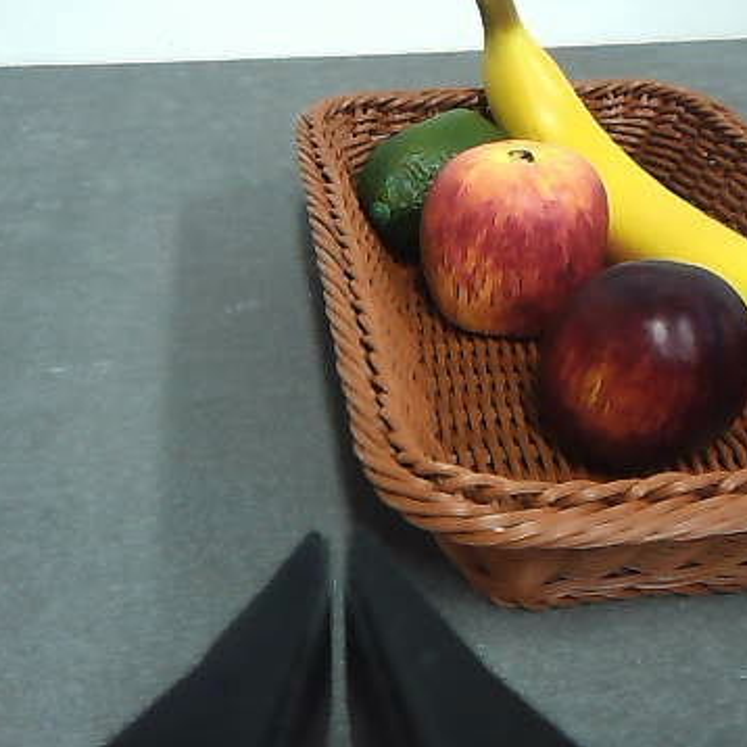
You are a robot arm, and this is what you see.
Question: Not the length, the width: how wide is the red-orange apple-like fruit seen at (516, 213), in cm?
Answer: 6.6 cm, roughly.

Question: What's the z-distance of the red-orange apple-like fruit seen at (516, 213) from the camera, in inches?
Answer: I'd estimate 12.9 in.

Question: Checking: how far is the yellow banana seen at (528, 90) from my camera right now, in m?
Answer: It's about 0.412 m away.

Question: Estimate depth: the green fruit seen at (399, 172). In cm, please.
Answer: The depth is 39.4 cm.

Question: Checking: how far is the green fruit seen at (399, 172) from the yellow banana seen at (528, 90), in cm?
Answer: Approximately 7.1 cm.

